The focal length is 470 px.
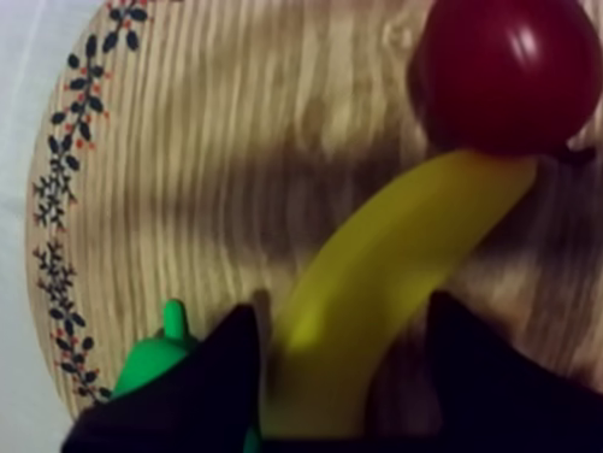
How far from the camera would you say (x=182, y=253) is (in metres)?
0.176

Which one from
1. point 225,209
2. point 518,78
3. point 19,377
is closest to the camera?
point 518,78

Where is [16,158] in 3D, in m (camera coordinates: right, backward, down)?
(-0.149, -0.208, -0.035)

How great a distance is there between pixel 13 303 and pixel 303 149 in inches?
7.33

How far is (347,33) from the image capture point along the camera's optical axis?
5.77 inches

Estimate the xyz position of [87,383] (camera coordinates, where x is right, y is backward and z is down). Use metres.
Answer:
(-0.101, -0.193, 0.073)

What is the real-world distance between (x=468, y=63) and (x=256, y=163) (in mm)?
83

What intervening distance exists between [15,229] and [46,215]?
0.050 meters

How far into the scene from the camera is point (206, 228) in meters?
0.171

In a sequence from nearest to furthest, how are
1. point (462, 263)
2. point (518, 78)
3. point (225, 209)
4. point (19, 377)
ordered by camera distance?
point (518, 78) → point (462, 263) → point (225, 209) → point (19, 377)

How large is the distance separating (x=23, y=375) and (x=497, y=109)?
270 mm

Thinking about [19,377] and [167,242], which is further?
[19,377]

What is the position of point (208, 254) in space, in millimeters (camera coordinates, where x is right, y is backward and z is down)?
(-35, -172, 10)

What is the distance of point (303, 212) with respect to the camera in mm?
161

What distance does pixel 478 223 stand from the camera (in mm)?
140

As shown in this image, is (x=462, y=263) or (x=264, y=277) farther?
(x=264, y=277)

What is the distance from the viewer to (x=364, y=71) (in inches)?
5.81

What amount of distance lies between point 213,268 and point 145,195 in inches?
1.54

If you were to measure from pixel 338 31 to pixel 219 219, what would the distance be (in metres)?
0.079

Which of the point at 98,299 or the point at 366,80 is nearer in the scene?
the point at 366,80

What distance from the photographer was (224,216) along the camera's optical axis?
0.552 feet

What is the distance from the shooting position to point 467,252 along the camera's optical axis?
14.4 cm

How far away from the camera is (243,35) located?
154mm
